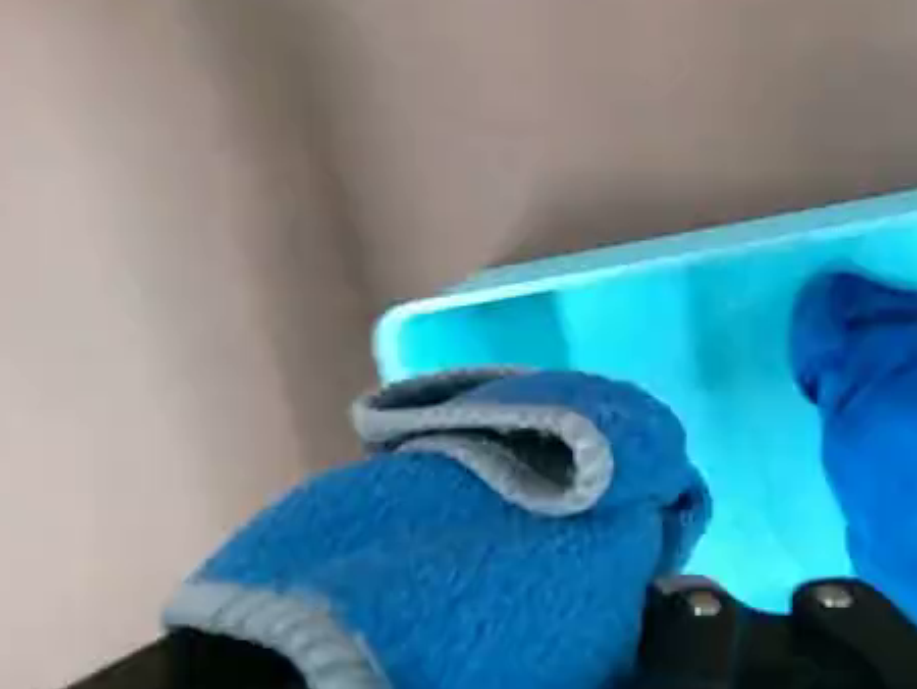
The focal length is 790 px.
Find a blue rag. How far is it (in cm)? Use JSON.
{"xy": [449, 586], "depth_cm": 9.6}
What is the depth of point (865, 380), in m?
0.336
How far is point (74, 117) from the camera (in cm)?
38.0
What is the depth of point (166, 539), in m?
0.421
